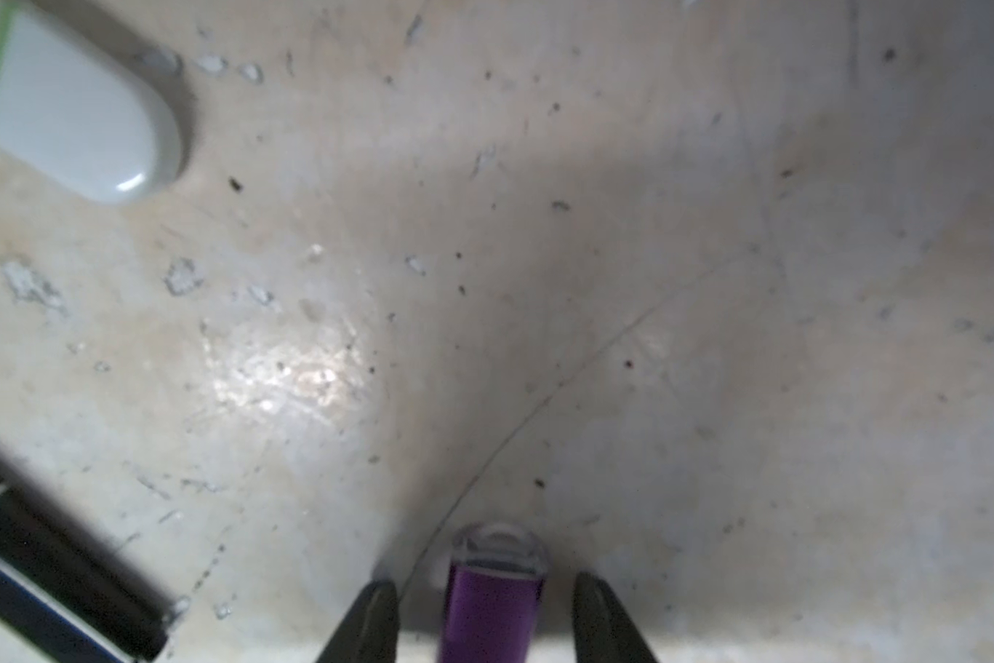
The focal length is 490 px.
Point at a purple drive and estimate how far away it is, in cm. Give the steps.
Position in the image: (500, 556)
Edge pixels: (442, 632), (528, 648)
Size in pixels = √((528 - 442)² + (648 - 632)²) = 87 px
Real size ≈ 1.6 cm
Distance = focal length · real size / size in pixels = 490 · 1.6 / 87 = 9.0 cm
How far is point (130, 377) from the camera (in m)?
0.08
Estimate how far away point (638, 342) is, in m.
0.08
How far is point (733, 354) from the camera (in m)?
0.08
